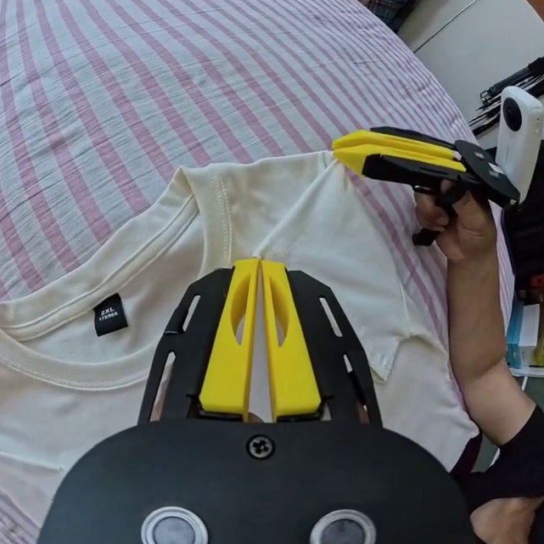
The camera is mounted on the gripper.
- From where this photo was taken, how far away is pixel (333, 75)?
a) 0.385 m
b) 0.188 m
c) 0.787 m
- a) 0.385 m
- From where this photo was taken, how far away is pixel (226, 471)?
a) 0.043 m
b) 0.339 m
c) 0.170 m
d) 0.085 m
- a) 0.043 m
- From where this photo was taken, how far away is pixel (400, 295)?
a) 0.174 m
b) 0.339 m
- b) 0.339 m
- From where this photo was taken, how far away is pixel (428, 351)?
a) 0.111 m
b) 0.381 m
c) 0.206 m
d) 0.703 m
- b) 0.381 m
- From where this photo was taken, how far away is pixel (371, 434)?
a) 0.051 m
b) 0.085 m
- a) 0.051 m
- From where this photo was taken, how far away is pixel (45, 260)?
a) 0.178 m
b) 0.119 m
- a) 0.178 m
